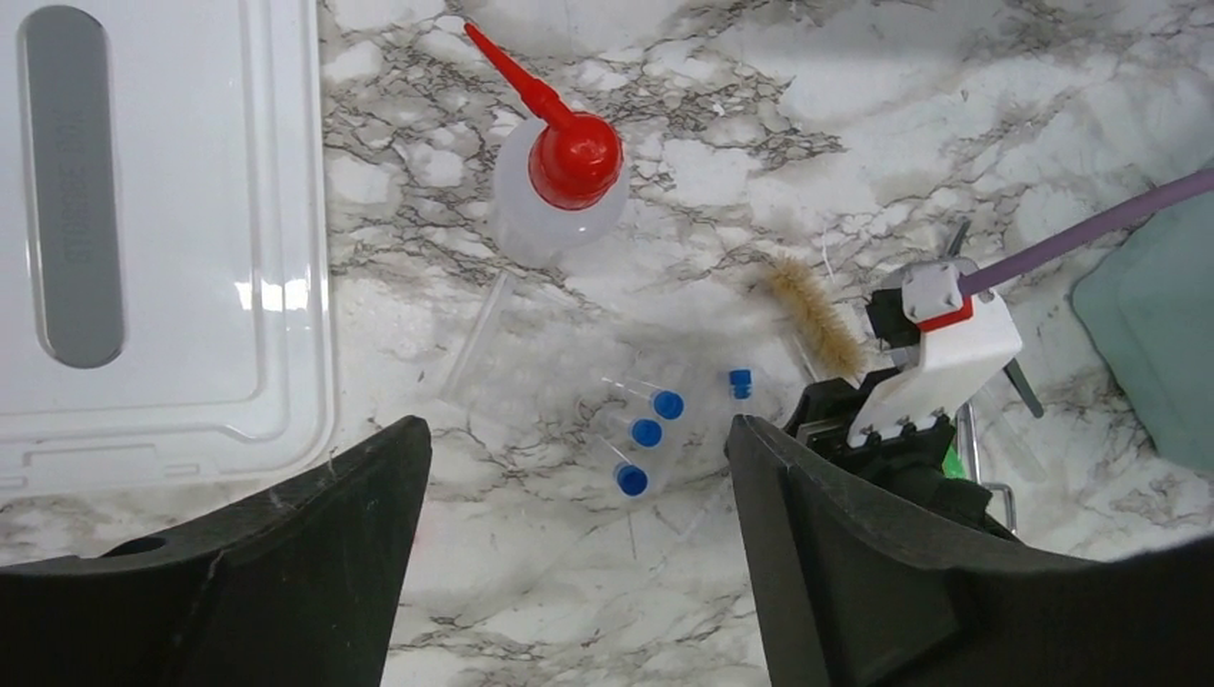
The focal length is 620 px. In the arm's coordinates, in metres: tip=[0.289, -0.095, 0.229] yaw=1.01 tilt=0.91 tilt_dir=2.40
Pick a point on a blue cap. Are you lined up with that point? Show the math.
Blue cap: pixel (667, 401)
Where the gripper would land, going straight down: (510, 390)
Gap right in the picture ~ 0.067 m
Gap up in the picture ~ -0.002 m
Picture right, in the arm's axes = (cos(yaw), sin(yaw)) = (cos(1.01), sin(1.01)) = (0.532, 0.847)
Picture up, in the arm's axes = (-sin(yaw), cos(yaw)) = (-0.847, 0.532)
Move = gap right * picture right + gap up * picture up = 0.067 * (0.532, 0.847) + (-0.002) * (-0.847, 0.532) = (0.037, 0.056) m
Target = tip + move = (0.289, -0.095) + (0.037, 0.056) = (0.326, -0.039) m
Length of the move = sqrt(0.037**2 + 0.056**2) = 0.067 m
Lined up (within 0.02 m)? 0.067 >= 0.02, so no
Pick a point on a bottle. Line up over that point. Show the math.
Bottle: pixel (559, 168)
Where the gripper would land, going straight down: (510, 390)
Gap right in the picture ~ 0.006 m
Gap up in the picture ~ 0.085 m
Picture right, in the arm's axes = (cos(yaw), sin(yaw)) = (cos(1.01), sin(1.01)) = (0.532, 0.847)
Picture up, in the arm's axes = (-sin(yaw), cos(yaw)) = (-0.847, 0.532)
Move = gap right * picture right + gap up * picture up = 0.006 * (0.532, 0.847) + 0.085 * (-0.847, 0.532) = (-0.069, 0.050) m
Target = tip + move = (0.289, -0.095) + (-0.069, 0.050) = (0.220, -0.045) m
Length of the move = sqrt((-0.069)**2 + 0.050**2) = 0.085 m
Lined up already (within 0.02 m)? 0.085 >= 0.02, so no
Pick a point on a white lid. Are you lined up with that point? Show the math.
White lid: pixel (204, 407)
Where the gripper would land, going straight down: (510, 390)
Gap right in the picture ~ -0.153 m
Gap up in the picture ~ -0.006 m
Picture right, in the arm's axes = (cos(yaw), sin(yaw)) = (cos(1.01), sin(1.01)) = (0.532, 0.847)
Picture up, in the arm's axes = (-sin(yaw), cos(yaw)) = (-0.847, 0.532)
Move = gap right * picture right + gap up * picture up = -0.153 * (0.532, 0.847) + (-0.006) * (-0.847, 0.532) = (-0.076, -0.133) m
Target = tip + move = (0.289, -0.095) + (-0.076, -0.133) = (0.213, -0.228) m
Length of the move = sqrt((-0.076)**2 + (-0.133)**2) = 0.153 m
Lined up (within 0.02 m)? 0.153 >= 0.02, so no
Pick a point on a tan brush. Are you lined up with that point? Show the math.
Tan brush: pixel (832, 344)
Where the gripper would land, going straight down: (510, 390)
Gap right in the picture ~ 0.198 m
Gap up in the picture ~ 0.029 m
Picture right, in the arm's axes = (cos(yaw), sin(yaw)) = (cos(1.01), sin(1.01)) = (0.532, 0.847)
Picture up, in the arm's axes = (-sin(yaw), cos(yaw)) = (-0.847, 0.532)
Move = gap right * picture right + gap up * picture up = 0.198 * (0.532, 0.847) + 0.029 * (-0.847, 0.532) = (0.081, 0.183) m
Target = tip + move = (0.289, -0.095) + (0.081, 0.183) = (0.370, 0.088) m
Length of the move = sqrt(0.081**2 + 0.183**2) = 0.200 m
Lined up (within 0.02 m)? 0.200 >= 0.02, so no
